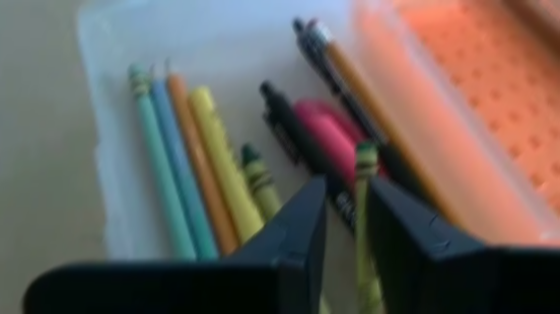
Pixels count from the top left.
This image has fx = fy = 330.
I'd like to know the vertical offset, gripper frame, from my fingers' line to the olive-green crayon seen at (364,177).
up by 0.3 inches

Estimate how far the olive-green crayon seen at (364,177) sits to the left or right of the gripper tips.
right by 0.2 inches

